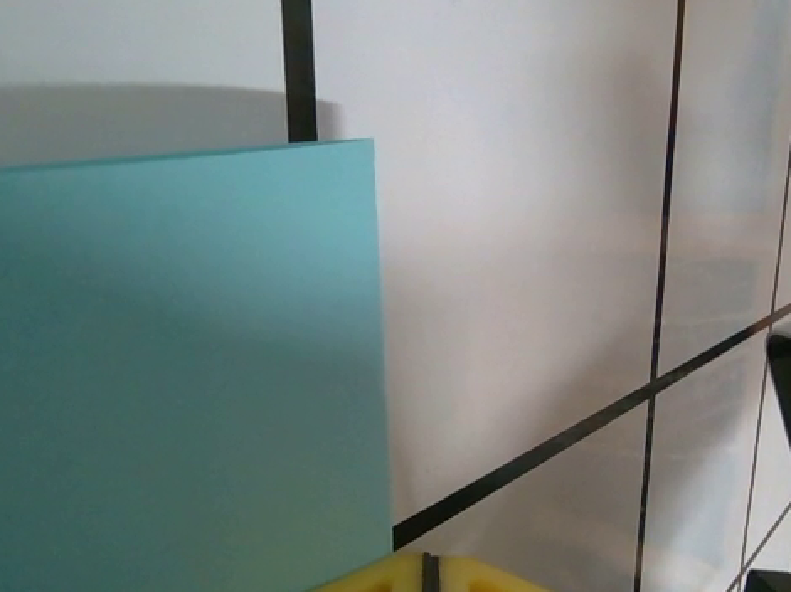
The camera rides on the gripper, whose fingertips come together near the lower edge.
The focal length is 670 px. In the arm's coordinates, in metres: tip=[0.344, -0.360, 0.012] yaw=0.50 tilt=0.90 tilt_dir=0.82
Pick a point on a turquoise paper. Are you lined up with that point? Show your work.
Turquoise paper: at (140, 444)
Going straight down, the gripper lands at: (405, 577)
Gap right in the picture ≈ -0.038 m
Gap up in the picture ≈ 0.032 m
Picture right, in the arm's axes = (cos(yaw), sin(yaw)) = (cos(0.50), sin(0.50)) = (0.878, 0.479)
Picture up, in the arm's axes = (-sin(yaw), cos(yaw)) = (-0.479, 0.878)
Move = gap right × picture right + gap up × picture up = -0.038 × (0.878, 0.479) + 0.032 × (-0.479, 0.878) = (-0.049, 0.010) m
Goal = tip + move = (0.344, -0.360) + (-0.049, 0.010) = (0.295, -0.350) m
Distance to move = √((-0.049)² + 0.010²) = 0.050 m
Lined up (within 0.02 m)? 0.050 ≥ 0.02, so no
